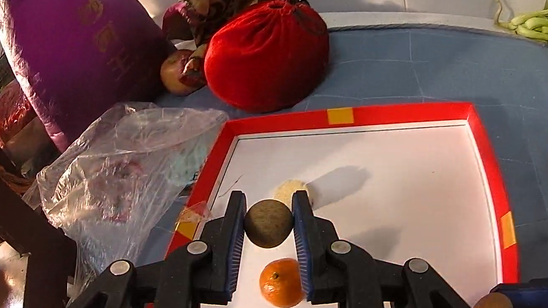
(1) How far is the purple bag @ (79, 37) from where the picture was taken? A rough figure will do.
Solution: 11in.
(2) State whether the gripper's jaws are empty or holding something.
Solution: Holding something
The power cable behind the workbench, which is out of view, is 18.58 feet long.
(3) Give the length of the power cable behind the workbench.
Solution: The power cable behind the workbench is 18.58 feet long.
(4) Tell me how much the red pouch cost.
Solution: The photo doesn't show what the red pouch cost, so I can't tell.
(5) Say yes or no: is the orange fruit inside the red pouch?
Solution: No, it's on the white surface.
